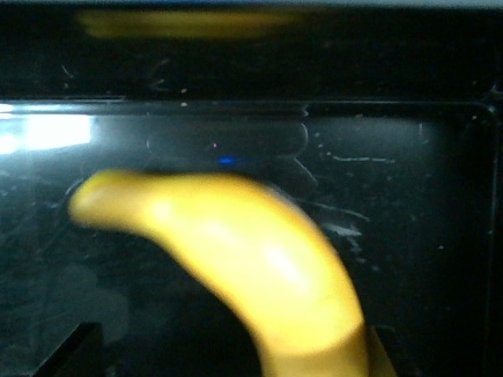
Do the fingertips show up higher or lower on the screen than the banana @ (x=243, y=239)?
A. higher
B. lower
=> B
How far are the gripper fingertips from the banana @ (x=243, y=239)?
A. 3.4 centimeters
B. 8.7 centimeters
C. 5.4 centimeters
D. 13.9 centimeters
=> C
